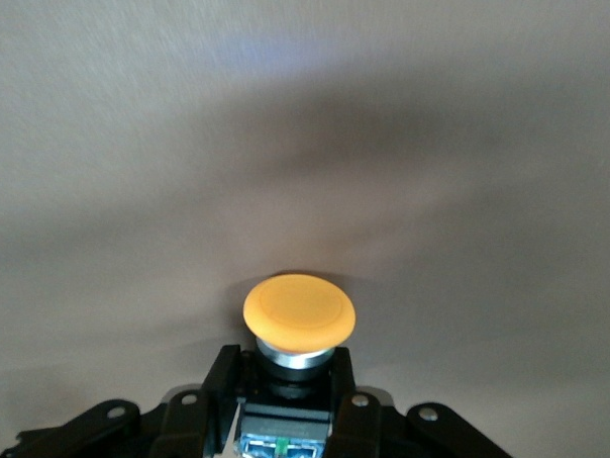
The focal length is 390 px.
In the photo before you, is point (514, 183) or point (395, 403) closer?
point (514, 183)

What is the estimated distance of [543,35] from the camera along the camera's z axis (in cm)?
12.0

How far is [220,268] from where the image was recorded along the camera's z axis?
0.490 ft

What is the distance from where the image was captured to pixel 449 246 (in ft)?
0.481

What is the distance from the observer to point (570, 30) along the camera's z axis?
0.120 metres

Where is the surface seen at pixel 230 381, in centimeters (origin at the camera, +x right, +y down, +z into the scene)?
(-2.6, 5.4, 13.9)

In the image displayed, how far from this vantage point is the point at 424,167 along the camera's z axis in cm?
13.6

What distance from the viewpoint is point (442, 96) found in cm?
12.7

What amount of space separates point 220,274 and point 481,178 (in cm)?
10.2

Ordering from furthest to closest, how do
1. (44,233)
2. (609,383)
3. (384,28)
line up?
(609,383), (44,233), (384,28)

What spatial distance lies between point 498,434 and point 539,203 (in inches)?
4.51

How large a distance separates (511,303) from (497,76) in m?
0.088

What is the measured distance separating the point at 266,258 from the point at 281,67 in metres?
0.067

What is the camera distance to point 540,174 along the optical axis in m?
0.136

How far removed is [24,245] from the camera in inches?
5.73

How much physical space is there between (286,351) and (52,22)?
0.411ft

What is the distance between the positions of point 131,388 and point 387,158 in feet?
0.474

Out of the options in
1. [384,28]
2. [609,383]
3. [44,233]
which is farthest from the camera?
[609,383]

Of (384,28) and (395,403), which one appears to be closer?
(384,28)

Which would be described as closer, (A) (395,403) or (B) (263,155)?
(B) (263,155)

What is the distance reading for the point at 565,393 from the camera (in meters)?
0.173

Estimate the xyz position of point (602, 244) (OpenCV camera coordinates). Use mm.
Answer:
(114, 6, 146)

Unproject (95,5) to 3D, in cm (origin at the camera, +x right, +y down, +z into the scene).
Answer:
(-6.3, -6.7, 11.7)
